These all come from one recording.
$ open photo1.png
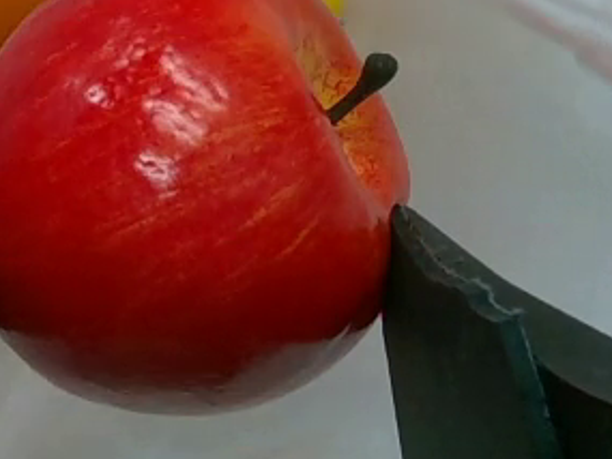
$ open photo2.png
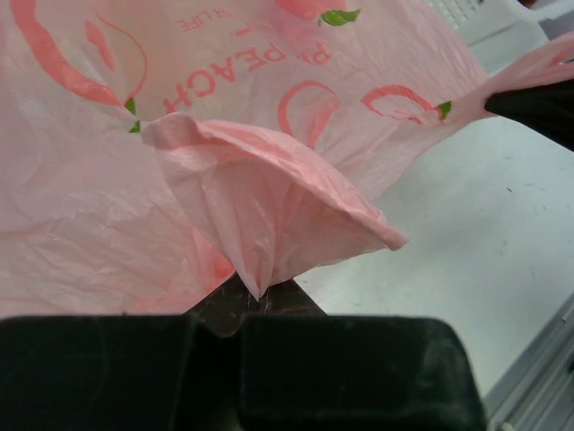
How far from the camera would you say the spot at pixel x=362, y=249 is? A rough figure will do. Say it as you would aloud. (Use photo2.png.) twelve centimetres
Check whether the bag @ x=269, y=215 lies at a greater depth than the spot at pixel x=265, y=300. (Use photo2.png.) yes
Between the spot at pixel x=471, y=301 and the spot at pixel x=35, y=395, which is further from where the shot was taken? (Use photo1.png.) the spot at pixel x=35, y=395
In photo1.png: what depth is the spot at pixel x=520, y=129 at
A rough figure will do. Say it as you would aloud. thirty-one centimetres
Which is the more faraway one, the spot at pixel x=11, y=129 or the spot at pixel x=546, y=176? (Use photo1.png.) the spot at pixel x=546, y=176
